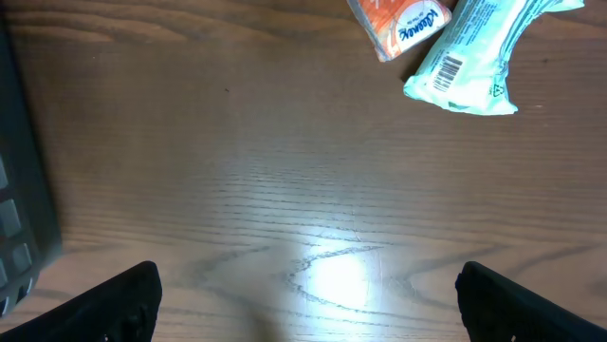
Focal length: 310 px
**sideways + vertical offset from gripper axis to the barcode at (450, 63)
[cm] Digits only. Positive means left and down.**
-10.2, -4.6

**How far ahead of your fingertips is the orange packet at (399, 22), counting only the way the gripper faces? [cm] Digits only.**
16.0

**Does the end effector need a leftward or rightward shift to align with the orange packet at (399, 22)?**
right

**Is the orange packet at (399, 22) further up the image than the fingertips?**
yes

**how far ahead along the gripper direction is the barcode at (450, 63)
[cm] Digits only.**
15.7

